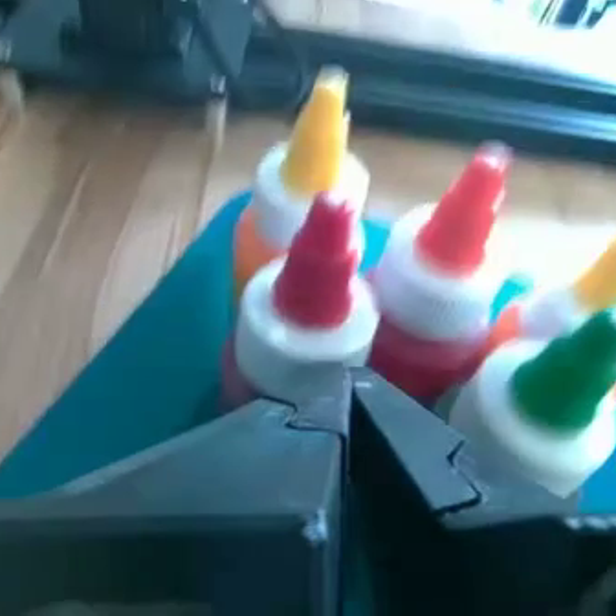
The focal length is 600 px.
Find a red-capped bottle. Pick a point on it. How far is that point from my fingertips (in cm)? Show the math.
Where the fingertips would meet: at (352, 390), depth ≈ 10.9 cm
Red-capped bottle: at (312, 296), depth ≈ 11.2 cm
Forward = object depth − fingertip depth = 11.2 − 10.9 = 0.3 cm
Right of the fingertips ≈ -0.7 cm
Down from the fingertips ≈ -1.7 cm
Total distance = √(forward² + right² + down²) = √(0.3² + (-0.7)² + (-1.7)²) = 1.9 cm
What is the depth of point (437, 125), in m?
0.33
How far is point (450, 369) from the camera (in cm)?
13.1
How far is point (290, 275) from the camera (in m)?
0.11
